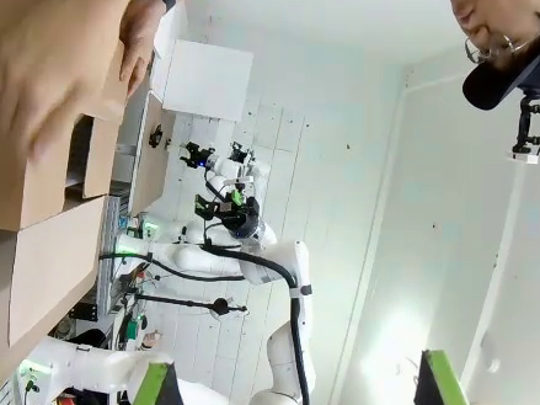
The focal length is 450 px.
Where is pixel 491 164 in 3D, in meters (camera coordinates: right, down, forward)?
(1.163, -0.212, 2.149)

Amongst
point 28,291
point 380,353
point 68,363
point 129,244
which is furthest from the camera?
point 380,353

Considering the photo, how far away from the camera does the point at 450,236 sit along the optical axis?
2432 mm

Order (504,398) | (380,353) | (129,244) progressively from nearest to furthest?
(504,398)
(129,244)
(380,353)

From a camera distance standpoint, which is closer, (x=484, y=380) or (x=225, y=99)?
(x=484, y=380)

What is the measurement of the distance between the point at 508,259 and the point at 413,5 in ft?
4.828

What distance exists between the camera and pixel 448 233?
2.474 meters

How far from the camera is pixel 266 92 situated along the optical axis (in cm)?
335.9

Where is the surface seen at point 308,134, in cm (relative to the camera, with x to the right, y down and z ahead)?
(29.4, -52.4, 341.8)

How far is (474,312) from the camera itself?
6.806 ft

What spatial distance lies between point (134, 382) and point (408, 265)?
7.481 feet

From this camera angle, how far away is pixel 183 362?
3511 millimetres

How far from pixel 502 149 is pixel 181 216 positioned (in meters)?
2.259

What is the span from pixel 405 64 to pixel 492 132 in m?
1.378

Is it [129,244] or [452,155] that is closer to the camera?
[129,244]

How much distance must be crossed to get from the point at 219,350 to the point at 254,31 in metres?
2.564

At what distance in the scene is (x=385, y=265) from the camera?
327.1 cm

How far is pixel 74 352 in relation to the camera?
0.958 metres

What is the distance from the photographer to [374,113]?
3.425m

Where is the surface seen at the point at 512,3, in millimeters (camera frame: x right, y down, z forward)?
(326, -273, 500)

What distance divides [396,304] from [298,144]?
1.407 meters

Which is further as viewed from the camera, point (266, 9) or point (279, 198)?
point (279, 198)

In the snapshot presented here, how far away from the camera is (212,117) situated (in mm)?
2373
